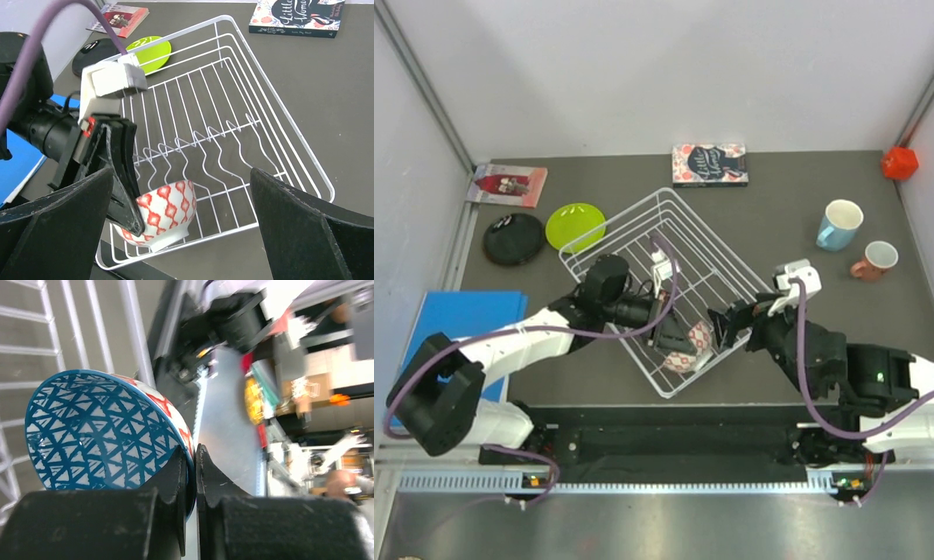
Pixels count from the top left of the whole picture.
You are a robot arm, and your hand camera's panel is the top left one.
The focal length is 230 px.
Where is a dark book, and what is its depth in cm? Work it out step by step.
Pixel: (297, 16)
Edges: (251, 18), (340, 18)
Span in pixels = 340 - 251 = 89 px
Real span ≈ 19.8 cm
Distance = focal length · real span / span in pixels = 230 · 19.8 / 89 = 51.2 cm
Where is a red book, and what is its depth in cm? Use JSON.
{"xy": [120, 16], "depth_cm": 76.1}
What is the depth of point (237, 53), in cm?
55.9
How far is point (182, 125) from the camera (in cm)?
49.5
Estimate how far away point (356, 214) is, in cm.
7.9
